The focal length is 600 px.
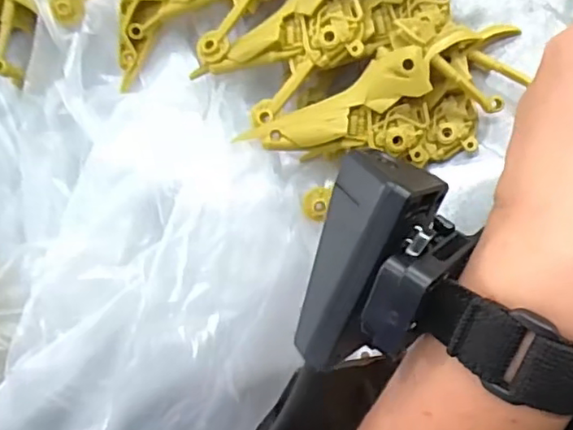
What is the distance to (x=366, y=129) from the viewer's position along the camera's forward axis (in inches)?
9.58

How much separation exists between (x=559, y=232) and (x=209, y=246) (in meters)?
0.123

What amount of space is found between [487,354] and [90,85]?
0.707 feet

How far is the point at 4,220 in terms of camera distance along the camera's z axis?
0.312m

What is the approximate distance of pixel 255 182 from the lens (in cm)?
23.4

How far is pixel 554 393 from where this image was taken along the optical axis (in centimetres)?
15.9

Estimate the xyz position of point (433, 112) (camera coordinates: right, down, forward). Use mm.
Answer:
(63, -43, 247)

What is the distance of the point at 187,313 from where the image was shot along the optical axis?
22.0cm

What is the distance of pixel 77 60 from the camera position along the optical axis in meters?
0.287

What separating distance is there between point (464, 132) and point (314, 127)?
0.205 ft

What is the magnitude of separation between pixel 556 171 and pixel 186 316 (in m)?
0.134

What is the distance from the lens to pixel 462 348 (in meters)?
0.170

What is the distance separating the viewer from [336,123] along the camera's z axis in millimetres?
238

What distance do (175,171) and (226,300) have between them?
0.052 meters

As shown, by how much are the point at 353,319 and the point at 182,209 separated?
0.249 feet

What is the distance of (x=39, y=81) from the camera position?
0.981 feet

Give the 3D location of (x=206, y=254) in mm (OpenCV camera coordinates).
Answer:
(-26, 14, 224)

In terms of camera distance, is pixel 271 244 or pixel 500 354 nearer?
pixel 500 354

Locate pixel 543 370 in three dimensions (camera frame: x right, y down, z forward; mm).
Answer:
(71, 43, 156)
